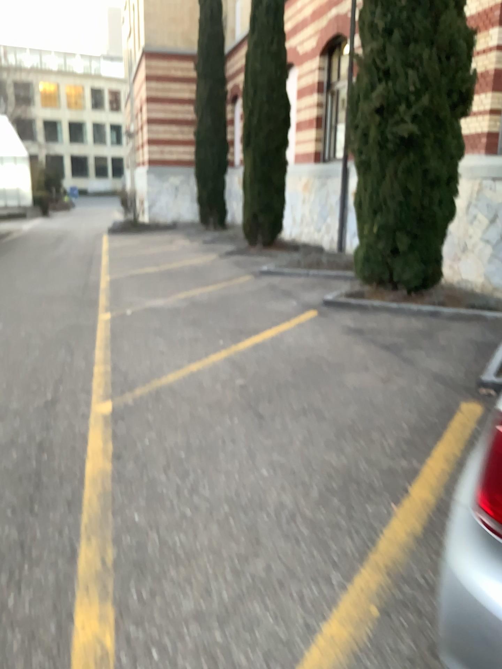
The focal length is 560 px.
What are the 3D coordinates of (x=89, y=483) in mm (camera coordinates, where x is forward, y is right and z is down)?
(2967, -848, 823)

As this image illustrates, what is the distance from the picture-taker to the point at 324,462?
126 inches

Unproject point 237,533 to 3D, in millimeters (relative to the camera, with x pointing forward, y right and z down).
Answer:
(2527, -54, 924)

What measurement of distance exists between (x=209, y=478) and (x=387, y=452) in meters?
1.07

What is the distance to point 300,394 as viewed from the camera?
4293 millimetres

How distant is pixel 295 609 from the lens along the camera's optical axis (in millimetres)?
2080

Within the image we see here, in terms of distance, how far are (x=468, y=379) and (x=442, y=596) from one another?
3496mm

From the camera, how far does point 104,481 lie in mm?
3014

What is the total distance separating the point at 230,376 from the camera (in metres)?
4.73

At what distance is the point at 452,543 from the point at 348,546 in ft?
3.84

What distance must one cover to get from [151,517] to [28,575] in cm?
58

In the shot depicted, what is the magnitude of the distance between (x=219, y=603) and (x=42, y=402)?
2557 mm

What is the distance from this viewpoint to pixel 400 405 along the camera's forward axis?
13.4 ft

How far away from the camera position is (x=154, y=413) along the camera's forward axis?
3965 millimetres

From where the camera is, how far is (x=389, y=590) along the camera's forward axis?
2.15m

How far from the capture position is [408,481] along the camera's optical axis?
2.97 m

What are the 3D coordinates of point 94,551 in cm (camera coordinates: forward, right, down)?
(240, -66, 96)

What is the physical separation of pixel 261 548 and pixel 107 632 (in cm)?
71
